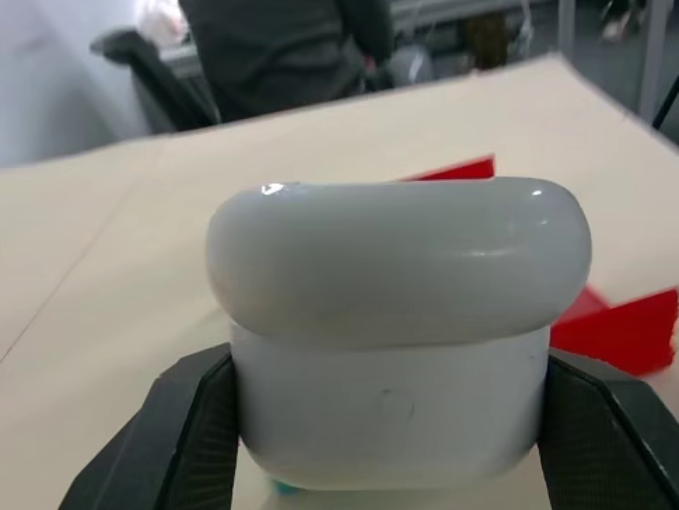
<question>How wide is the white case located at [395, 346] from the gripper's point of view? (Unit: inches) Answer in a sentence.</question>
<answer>Side to side, the width of the white case located at [395, 346] is about 2 inches.</answer>
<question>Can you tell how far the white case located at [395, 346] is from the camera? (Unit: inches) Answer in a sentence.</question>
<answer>The depth of the white case located at [395, 346] is 3 inches.</answer>
